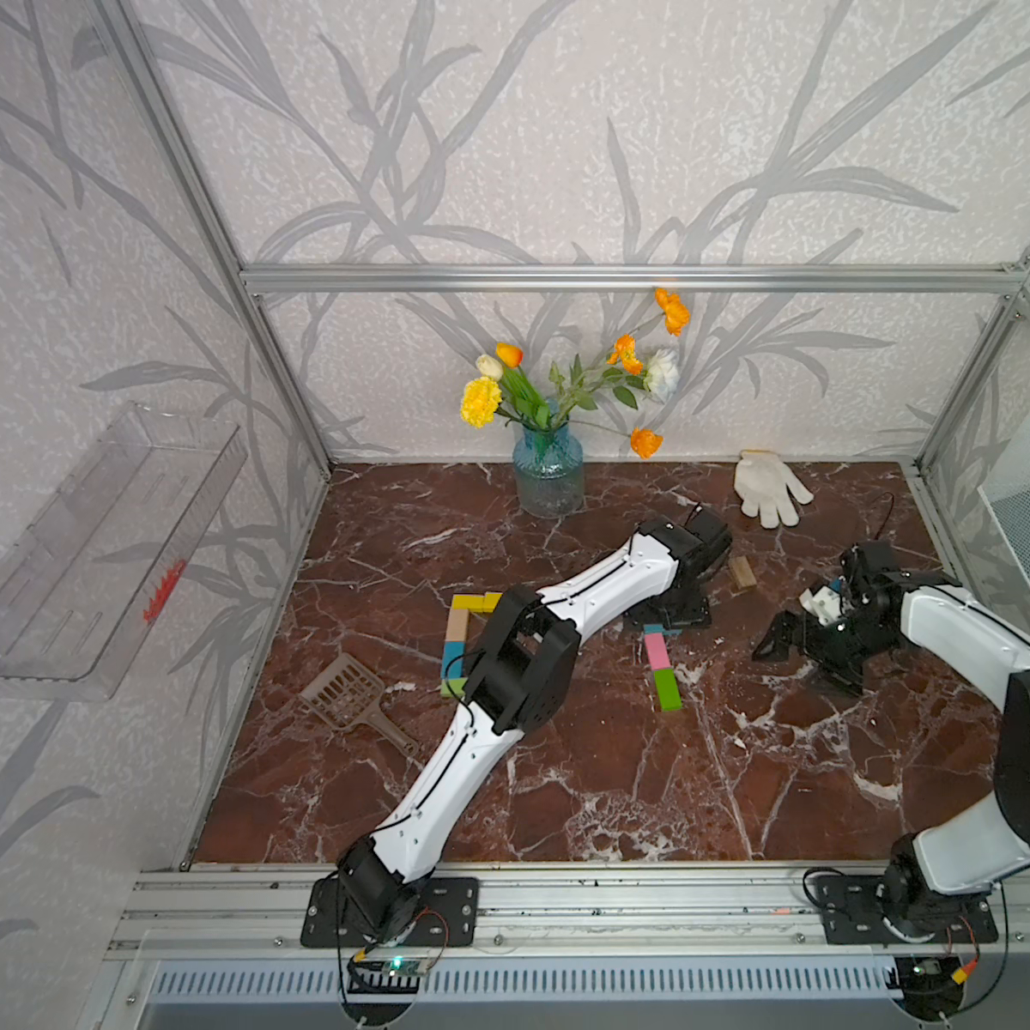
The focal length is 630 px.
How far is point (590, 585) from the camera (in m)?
0.663
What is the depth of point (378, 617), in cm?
101.7
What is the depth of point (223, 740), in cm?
94.1
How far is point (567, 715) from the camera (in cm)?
91.6
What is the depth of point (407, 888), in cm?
64.7
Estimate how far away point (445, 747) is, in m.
0.647
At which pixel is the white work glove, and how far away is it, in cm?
(766, 488), 118.6 cm
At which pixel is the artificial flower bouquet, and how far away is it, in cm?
(507, 389), 101.6 cm
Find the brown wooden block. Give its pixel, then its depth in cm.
(743, 577), 105.1 cm
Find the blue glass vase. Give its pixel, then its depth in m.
(551, 456), 1.108 m
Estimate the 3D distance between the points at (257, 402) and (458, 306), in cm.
37.5
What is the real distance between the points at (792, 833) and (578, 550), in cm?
53.6
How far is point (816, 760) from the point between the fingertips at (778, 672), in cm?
12.8
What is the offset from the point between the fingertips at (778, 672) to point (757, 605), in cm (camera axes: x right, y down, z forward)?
0.6, -7.4, 14.1
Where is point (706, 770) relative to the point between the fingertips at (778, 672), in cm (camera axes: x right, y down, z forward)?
-10.5, 12.7, -2.7
